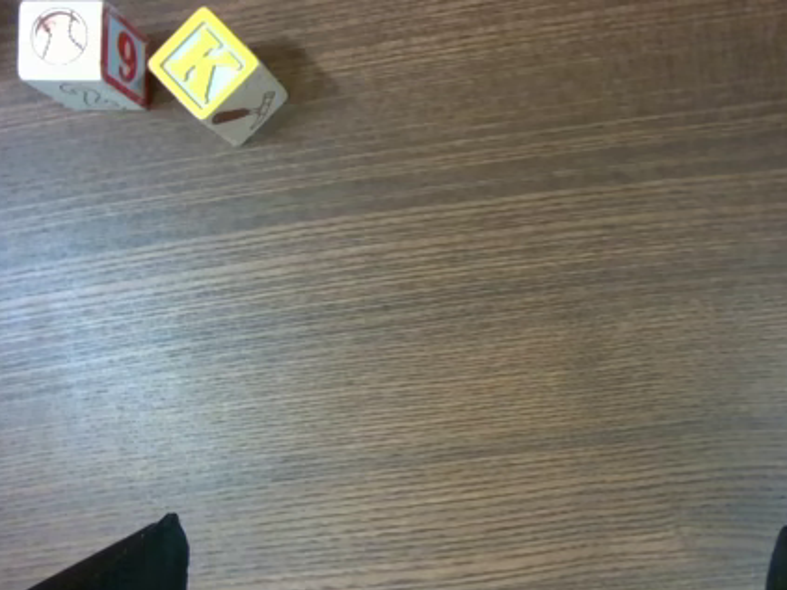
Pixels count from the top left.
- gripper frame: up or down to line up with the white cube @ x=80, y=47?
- up
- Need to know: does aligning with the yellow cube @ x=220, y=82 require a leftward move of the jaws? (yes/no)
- yes
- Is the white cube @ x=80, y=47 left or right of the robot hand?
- left
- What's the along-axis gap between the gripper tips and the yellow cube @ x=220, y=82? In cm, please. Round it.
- around 16 centimeters
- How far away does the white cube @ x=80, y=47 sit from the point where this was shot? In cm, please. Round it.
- around 21 centimeters
